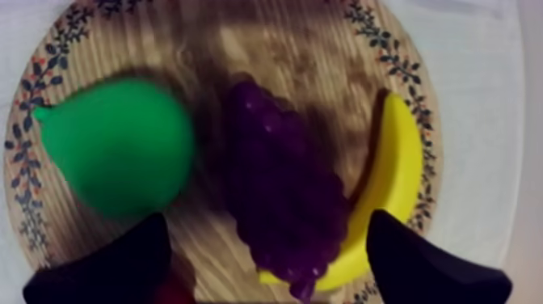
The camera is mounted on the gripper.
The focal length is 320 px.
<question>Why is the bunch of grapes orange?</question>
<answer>It isn't; the grapes are purple</answer>
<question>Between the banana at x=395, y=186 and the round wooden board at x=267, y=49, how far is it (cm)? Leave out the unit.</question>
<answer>11.3</answer>
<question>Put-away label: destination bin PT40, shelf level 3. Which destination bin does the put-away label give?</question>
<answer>The label gives destination bin PT40.</answer>
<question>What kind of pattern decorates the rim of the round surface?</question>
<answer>Leafy vines with berries</answer>
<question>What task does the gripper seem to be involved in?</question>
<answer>Handling toy fruit</answer>
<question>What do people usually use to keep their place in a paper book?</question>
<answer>A bookmark</answer>
